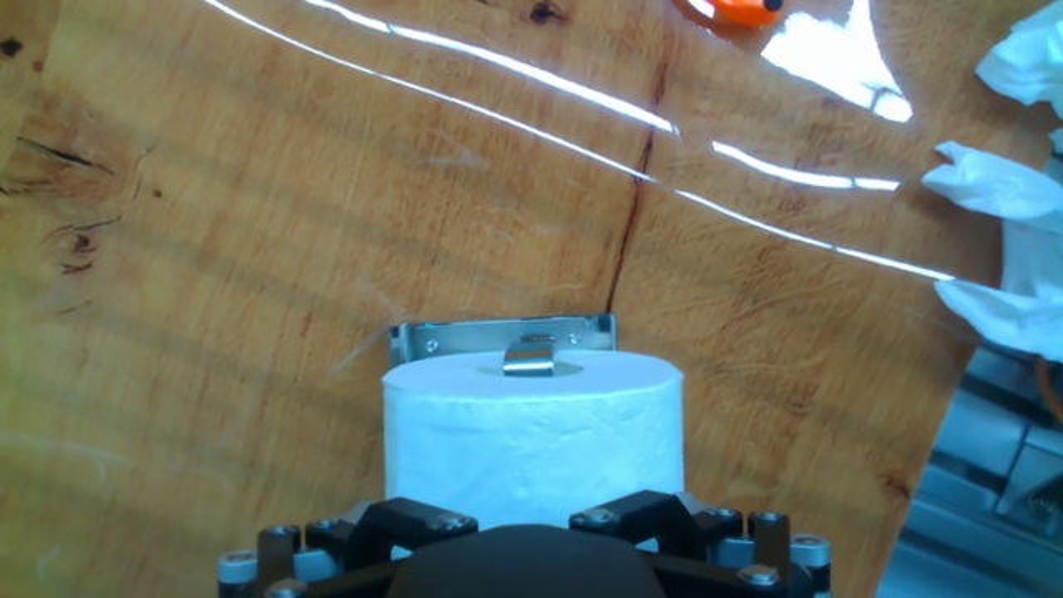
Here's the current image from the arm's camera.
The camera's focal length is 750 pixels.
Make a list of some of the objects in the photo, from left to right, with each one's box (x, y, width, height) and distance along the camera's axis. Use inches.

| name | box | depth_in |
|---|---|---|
| white toilet paper roll | [384, 350, 300, 178] | 9.0 |
| metal toilet paper holder | [389, 314, 229, 63] | 11.9 |
| crumpled white tissue paper | [923, 141, 140, 221] | 13.0 |
| crumpled white tissue paper | [977, 0, 86, 153] | 13.1 |

